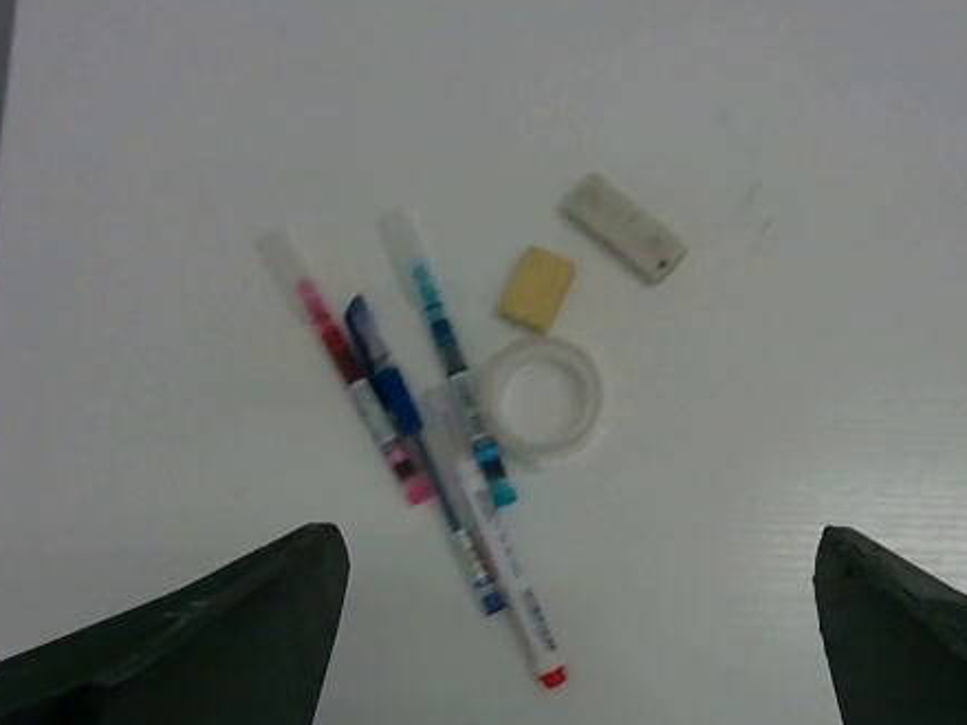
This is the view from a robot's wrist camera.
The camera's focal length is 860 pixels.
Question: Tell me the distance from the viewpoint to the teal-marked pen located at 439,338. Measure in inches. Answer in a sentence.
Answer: The teal-marked pen located at 439,338 appears at a camera distance of 14.5 inches.

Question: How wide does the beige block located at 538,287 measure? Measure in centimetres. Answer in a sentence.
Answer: Edge to edge, the beige block located at 538,287 spans 2.6 centimetres.

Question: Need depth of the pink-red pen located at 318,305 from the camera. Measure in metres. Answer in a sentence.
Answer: From the lens, the pink-red pen located at 318,305 is about 0.378 metres away.

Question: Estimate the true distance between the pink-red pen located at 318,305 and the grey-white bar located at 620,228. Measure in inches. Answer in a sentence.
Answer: The straight-line distance between the pink-red pen located at 318,305 and the grey-white bar located at 620,228 is 5.4 inches.

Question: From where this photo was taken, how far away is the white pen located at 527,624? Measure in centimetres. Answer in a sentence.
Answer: Relative to the camera, the white pen located at 527,624 sits at a depth of 34.9 centimetres.

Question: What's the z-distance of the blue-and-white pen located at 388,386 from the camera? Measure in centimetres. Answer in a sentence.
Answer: The blue-and-white pen located at 388,386 sits 36.7 centimetres from the camera.

